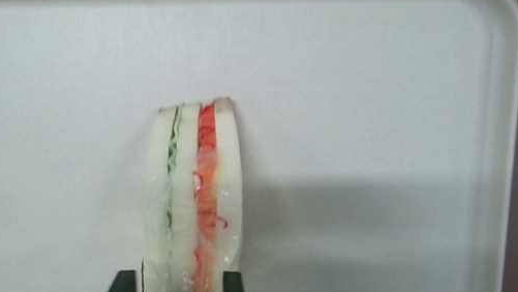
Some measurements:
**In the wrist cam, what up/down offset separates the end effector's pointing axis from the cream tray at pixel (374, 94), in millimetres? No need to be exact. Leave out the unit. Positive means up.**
79

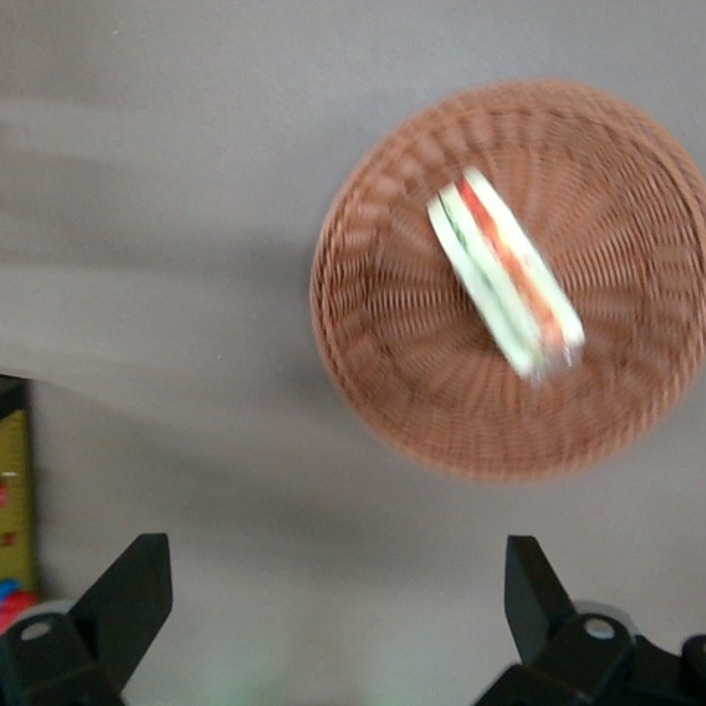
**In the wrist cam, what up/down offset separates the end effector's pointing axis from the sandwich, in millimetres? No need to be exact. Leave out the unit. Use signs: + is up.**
73

